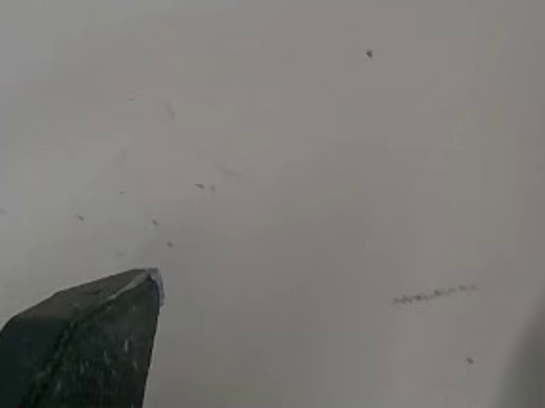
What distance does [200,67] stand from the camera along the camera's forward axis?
144 mm

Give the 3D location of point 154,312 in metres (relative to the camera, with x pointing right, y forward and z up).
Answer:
(-0.015, 0.101, -0.014)

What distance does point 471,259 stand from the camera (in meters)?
0.135

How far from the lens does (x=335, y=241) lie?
5.19 inches

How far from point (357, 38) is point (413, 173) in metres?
0.032

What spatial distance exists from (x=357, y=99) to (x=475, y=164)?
26 millimetres

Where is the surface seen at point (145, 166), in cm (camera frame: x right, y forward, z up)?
(-2.2, 13.4, 0.7)

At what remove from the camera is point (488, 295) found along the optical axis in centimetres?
13.2

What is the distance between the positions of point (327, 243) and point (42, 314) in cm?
6.1

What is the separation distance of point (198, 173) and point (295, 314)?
3.1cm

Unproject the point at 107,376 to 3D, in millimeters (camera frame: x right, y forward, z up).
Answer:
(-18, 83, -19)

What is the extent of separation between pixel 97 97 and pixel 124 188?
0.019 m

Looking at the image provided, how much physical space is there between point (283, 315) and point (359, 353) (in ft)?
0.046

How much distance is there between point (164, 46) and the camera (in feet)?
0.475

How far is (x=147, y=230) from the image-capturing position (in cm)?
12.8

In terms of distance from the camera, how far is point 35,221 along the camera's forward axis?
0.126 metres

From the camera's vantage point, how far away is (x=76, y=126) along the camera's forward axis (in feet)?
0.444

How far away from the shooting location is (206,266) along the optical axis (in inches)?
5.00
